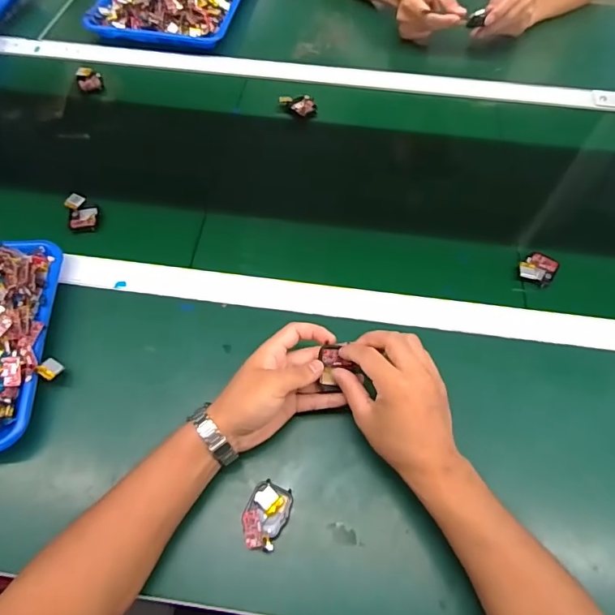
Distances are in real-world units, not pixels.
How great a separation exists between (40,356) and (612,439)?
1.936 ft

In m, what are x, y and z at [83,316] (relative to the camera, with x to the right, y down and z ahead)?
(-0.250, 0.010, 0.512)

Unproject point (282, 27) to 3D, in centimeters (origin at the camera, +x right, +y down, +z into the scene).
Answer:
(-4.6, -52.0, 85.0)

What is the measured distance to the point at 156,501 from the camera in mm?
380

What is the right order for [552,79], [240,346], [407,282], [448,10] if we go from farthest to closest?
1. [552,79]
2. [448,10]
3. [407,282]
4. [240,346]

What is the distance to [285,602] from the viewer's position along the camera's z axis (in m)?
0.393

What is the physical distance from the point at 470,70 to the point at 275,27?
1.205 ft

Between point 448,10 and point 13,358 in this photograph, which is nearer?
point 13,358

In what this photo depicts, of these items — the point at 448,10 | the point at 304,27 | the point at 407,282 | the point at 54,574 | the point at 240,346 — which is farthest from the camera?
the point at 304,27

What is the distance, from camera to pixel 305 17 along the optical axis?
2.803 feet

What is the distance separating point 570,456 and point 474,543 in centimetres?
17.4

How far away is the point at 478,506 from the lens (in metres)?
0.366

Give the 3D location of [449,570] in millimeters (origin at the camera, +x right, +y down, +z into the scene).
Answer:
(127, 234, 407)

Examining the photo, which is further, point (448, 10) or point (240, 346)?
point (448, 10)

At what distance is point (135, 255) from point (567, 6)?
3.032 ft

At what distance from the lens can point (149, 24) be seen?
2.533 ft

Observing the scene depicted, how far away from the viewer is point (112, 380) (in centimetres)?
49.4

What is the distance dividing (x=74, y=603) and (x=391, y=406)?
11.13 inches

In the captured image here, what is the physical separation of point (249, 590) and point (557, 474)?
12.33 inches

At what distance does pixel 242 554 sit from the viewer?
0.408 m

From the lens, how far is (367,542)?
1.364 ft

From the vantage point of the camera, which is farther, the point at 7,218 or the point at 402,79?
the point at 7,218

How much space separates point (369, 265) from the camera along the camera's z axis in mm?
624
